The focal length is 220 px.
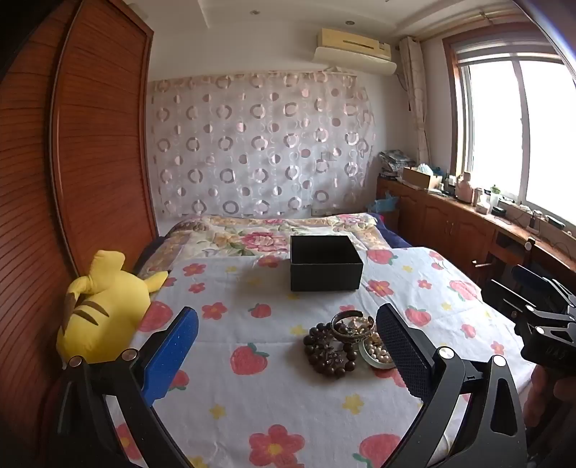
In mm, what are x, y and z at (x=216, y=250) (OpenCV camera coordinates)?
(-366, 30, 1100)

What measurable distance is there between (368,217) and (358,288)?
120.3 cm

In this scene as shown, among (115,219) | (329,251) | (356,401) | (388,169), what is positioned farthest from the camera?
(388,169)

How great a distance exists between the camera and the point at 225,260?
0.491 m

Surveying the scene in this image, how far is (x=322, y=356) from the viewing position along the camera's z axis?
0.808 ft

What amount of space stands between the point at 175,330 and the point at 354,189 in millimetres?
2356

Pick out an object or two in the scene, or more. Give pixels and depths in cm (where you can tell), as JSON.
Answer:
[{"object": "pale green bangle", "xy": [374, 354]}, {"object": "yellow plush toy", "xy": [104, 306], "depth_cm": 43.5}, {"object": "wooden wardrobe", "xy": [90, 143]}, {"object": "metal bangle", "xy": [347, 320]}, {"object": "floral quilt", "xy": [270, 234], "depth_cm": 132.7}, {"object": "open black box", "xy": [324, 262]}]

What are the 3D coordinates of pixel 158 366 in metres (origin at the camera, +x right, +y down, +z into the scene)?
(-0.049, 0.046, 0.065)

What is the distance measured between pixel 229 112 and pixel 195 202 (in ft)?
3.109

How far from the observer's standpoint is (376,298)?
0.364 meters

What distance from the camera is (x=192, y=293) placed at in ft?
1.248

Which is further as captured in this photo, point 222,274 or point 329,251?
point 329,251

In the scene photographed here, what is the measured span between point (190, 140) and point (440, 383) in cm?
226.7

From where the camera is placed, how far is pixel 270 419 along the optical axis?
17.9cm

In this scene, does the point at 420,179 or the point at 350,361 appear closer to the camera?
the point at 350,361

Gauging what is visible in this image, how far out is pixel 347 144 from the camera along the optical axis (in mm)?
2024

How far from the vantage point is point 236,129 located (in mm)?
1845

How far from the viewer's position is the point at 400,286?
39.3 centimetres
